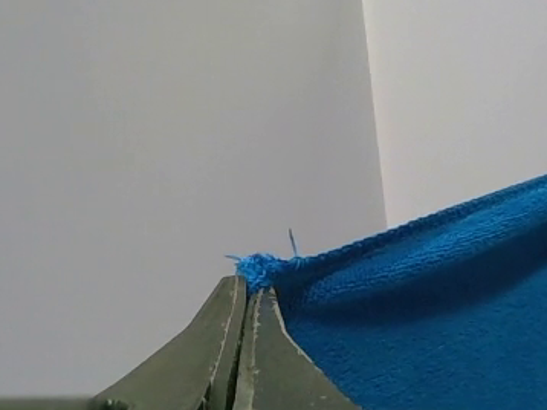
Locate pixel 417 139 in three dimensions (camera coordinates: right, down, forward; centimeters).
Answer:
(23.1, -10.3, 97.0)

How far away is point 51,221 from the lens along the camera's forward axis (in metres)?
0.660

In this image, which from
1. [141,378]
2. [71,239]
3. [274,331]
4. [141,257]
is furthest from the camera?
[141,257]

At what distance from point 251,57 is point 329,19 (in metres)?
0.167

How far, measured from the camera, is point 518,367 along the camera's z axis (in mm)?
220

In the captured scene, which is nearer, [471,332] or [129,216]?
[471,332]

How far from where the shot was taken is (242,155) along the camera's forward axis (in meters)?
0.822

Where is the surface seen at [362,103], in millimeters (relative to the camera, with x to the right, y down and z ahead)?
(144, -164, 982)

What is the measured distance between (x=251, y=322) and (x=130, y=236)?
0.634 meters

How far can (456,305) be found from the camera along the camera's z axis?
19.7cm

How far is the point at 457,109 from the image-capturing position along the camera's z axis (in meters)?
0.905

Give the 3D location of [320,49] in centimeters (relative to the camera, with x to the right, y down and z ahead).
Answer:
(6.9, -23.0, 90.6)

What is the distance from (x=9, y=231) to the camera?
0.632m

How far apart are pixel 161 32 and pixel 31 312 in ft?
1.178

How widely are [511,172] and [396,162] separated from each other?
0.656 feet

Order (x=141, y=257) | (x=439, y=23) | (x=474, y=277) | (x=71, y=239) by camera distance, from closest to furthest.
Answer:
1. (x=474, y=277)
2. (x=71, y=239)
3. (x=141, y=257)
4. (x=439, y=23)

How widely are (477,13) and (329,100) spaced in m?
0.240

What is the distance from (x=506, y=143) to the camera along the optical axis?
860mm

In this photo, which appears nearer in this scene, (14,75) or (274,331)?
(274,331)

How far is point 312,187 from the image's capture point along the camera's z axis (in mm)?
918

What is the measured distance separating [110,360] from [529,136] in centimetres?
62.9

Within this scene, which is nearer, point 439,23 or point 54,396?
point 54,396

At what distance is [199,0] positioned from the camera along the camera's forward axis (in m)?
0.760
